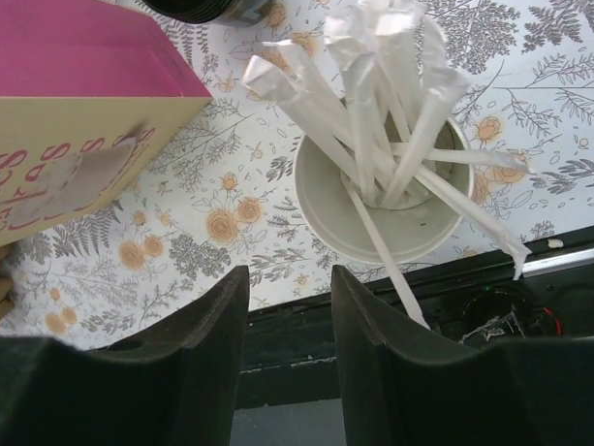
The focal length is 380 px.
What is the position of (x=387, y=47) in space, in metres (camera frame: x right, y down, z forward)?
(0.035, -0.068, 0.147)

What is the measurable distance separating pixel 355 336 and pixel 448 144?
159 mm

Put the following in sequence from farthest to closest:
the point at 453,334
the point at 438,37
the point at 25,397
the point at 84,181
the point at 453,334 > the point at 84,181 > the point at 438,37 > the point at 25,397

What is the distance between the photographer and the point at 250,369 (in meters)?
0.488

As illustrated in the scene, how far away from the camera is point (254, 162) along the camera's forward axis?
408 millimetres

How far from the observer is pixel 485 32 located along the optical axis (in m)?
0.314

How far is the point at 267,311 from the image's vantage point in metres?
0.457

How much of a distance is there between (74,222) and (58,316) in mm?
170

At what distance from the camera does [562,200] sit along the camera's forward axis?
32.9 centimetres

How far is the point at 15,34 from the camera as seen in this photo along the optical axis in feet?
0.758

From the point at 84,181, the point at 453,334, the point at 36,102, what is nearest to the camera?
the point at 36,102

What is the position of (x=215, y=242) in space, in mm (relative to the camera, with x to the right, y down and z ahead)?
(-97, 24, 450)

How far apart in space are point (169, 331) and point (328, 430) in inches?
18.33

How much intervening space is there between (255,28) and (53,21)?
0.571 ft

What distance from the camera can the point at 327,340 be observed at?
17.43 inches

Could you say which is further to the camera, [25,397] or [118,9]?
[118,9]

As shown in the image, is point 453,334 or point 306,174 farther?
point 453,334

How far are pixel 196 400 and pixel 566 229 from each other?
1.207ft

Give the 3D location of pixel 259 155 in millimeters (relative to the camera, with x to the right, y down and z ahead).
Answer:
(-40, -71, 404)

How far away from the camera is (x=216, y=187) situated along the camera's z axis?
430mm

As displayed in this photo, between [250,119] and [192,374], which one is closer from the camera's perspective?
[192,374]

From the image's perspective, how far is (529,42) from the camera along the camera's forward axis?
30.6 cm
